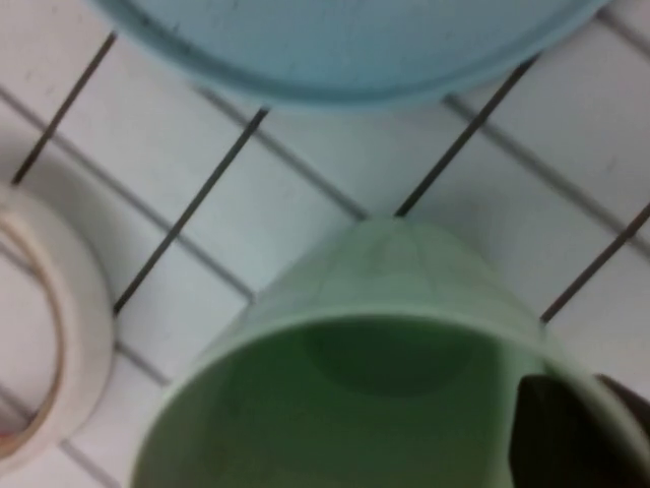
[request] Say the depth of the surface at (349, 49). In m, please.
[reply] 0.173 metres.
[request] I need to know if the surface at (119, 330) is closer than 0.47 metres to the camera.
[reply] Yes.
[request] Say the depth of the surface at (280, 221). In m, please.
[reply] 0.181 metres.
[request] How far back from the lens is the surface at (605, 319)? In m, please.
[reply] 0.173 metres.
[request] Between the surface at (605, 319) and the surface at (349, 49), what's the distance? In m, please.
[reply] 0.104 metres.
